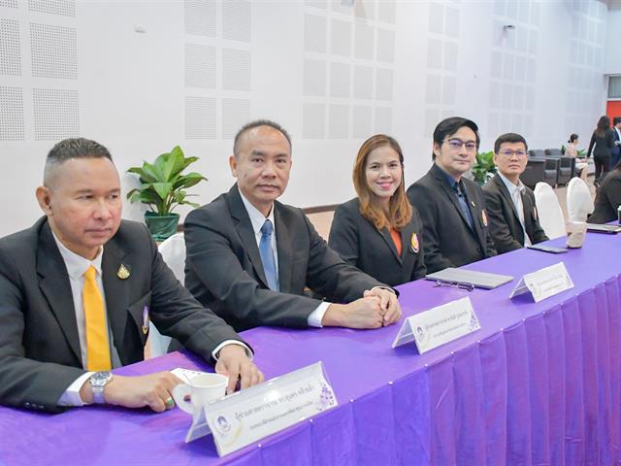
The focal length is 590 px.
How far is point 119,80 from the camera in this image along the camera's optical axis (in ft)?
21.0

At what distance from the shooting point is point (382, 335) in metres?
1.63

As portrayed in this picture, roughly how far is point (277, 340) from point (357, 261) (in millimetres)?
1118

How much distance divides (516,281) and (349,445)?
4.40 ft

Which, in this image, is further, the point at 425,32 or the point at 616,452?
the point at 425,32

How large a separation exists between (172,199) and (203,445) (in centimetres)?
596

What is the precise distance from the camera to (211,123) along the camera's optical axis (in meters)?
7.36

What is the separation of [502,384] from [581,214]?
3.80 m

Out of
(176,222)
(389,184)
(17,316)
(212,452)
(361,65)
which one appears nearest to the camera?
(212,452)

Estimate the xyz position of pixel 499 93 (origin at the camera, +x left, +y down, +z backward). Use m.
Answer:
(-4.15, -3.06, -13.02)

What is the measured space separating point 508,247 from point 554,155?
39.0 ft

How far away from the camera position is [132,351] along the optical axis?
1.60 meters

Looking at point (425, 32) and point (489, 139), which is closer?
point (425, 32)

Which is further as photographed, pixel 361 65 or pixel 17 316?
pixel 361 65

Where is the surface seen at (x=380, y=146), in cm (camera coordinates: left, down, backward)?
(-32, -39, -269)

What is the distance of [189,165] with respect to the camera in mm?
7172

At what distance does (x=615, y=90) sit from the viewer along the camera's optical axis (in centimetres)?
1792

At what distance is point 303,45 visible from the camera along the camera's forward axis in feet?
27.5

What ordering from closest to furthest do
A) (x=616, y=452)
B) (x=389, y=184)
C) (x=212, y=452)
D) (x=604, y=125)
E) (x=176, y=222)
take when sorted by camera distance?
(x=212, y=452), (x=616, y=452), (x=389, y=184), (x=176, y=222), (x=604, y=125)

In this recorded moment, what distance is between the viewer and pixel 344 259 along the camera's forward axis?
8.55ft

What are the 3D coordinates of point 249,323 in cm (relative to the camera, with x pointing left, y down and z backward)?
(19, 28, -184)

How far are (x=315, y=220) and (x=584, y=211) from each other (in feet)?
13.3

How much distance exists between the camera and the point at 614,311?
2189 mm
